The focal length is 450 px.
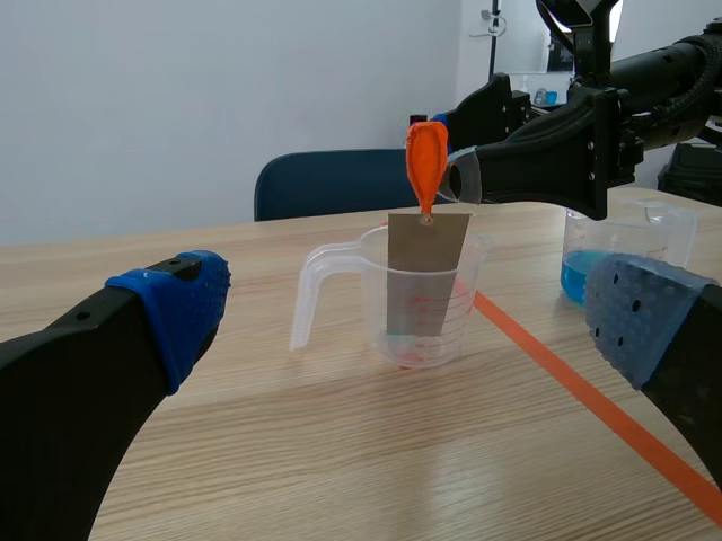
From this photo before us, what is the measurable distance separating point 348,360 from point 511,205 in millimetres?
515

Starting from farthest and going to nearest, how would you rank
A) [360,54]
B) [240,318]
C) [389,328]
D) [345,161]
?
[360,54], [345,161], [240,318], [389,328]

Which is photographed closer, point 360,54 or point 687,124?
point 687,124

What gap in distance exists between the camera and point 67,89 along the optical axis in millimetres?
1121

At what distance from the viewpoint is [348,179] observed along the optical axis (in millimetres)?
776

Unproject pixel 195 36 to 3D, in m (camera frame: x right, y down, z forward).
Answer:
(-0.455, -0.652, 1.182)

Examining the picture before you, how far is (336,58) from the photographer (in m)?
1.344

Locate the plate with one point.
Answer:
(426,265)

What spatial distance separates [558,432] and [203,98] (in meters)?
1.295

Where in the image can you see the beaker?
(451,334)

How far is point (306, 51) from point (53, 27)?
630 millimetres

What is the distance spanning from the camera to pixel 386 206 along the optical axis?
79.2 cm

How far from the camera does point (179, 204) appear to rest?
4.450ft

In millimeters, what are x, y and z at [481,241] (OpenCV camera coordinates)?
(82, -26, 313)

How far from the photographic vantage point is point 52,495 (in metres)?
0.068

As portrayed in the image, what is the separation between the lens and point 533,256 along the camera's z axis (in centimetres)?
53.4

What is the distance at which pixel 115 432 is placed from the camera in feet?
0.271

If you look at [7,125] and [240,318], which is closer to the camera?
[240,318]

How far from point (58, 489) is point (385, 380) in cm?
26.2
